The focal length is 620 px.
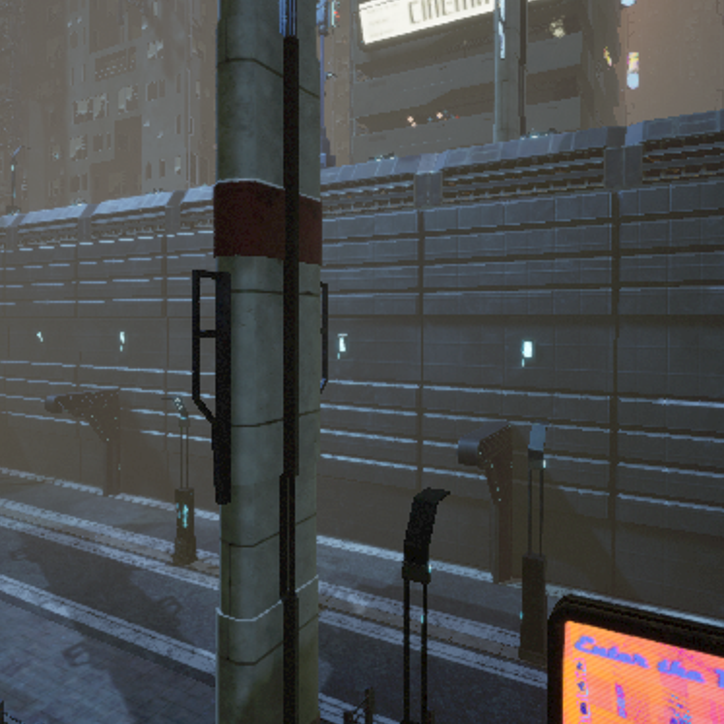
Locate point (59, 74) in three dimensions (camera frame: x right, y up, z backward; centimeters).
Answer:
(-2640, 2505, -5067)

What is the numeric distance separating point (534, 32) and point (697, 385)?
71.8 ft

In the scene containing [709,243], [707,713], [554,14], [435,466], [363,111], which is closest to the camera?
[707,713]

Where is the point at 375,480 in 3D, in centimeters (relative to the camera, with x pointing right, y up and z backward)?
(39, -418, -2257)

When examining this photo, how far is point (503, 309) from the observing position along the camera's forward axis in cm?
2017

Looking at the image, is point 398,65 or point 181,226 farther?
point 398,65

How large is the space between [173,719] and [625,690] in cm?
982

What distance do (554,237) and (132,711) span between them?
54.5 ft

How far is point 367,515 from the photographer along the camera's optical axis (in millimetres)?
23044

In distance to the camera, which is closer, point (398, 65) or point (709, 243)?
point (709, 243)

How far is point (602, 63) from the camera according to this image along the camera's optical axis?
3737cm

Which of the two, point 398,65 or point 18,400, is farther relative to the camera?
point 398,65

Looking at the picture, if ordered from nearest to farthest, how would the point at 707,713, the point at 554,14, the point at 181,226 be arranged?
the point at 707,713 < the point at 181,226 < the point at 554,14

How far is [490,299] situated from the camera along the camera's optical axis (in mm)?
20341

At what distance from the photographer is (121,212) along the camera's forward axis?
2844cm

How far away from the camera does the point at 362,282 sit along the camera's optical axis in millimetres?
22341

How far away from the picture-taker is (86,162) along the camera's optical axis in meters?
48.9

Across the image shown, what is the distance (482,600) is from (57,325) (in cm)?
2405

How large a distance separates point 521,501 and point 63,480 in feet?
74.6

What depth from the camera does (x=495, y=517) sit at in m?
20.0

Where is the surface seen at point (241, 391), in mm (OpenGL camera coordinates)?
(-1822, -417, -9156)

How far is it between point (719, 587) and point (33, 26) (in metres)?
60.4

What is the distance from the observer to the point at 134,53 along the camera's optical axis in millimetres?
47044
